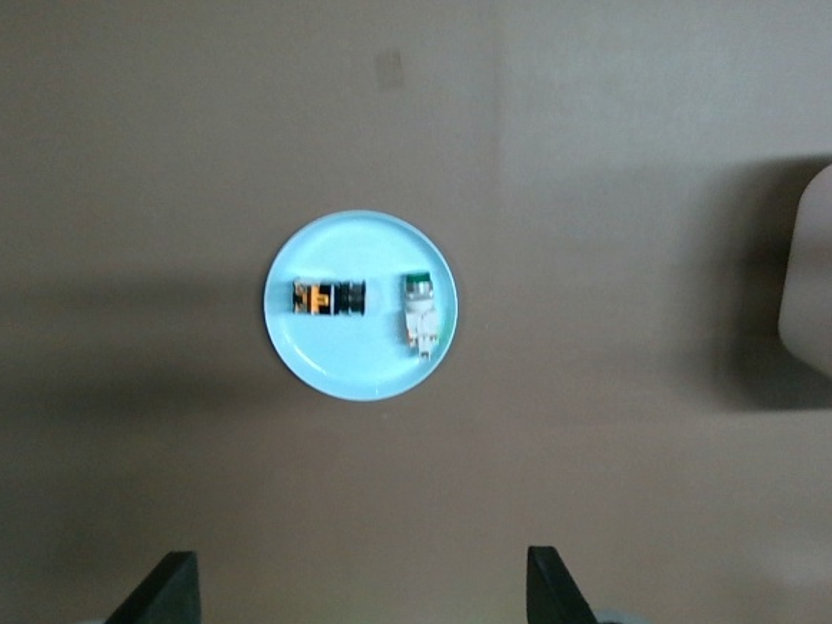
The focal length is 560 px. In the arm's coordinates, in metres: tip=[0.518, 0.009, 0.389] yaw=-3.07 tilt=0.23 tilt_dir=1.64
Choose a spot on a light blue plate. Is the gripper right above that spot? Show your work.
Light blue plate: pixel (355, 357)
Going straight down, the gripper lands at: (391, 285)
Offset right in the picture ≈ -0.038 m
Offset up in the picture ≈ -0.072 m
Picture right, in the arm's axes = (cos(yaw), sin(yaw)) = (cos(-3.07), sin(-3.07)) = (-0.997, -0.072)
Picture up, in the arm's axes = (-sin(yaw), cos(yaw)) = (0.072, -0.997)
Move = offset right · picture right + offset up · picture up = -0.038 · (-0.997, -0.072) + (-0.072) · (0.072, -0.997) = (0.033, 0.075) m
Target = tip + move = (0.518, 0.009) + (0.033, 0.075) = (0.551, 0.084) m
Distance to move = √(0.033² + 0.075²) = 0.082 m
Lined up (within 0.02 m)? 0.082 ≥ 0.02, so no
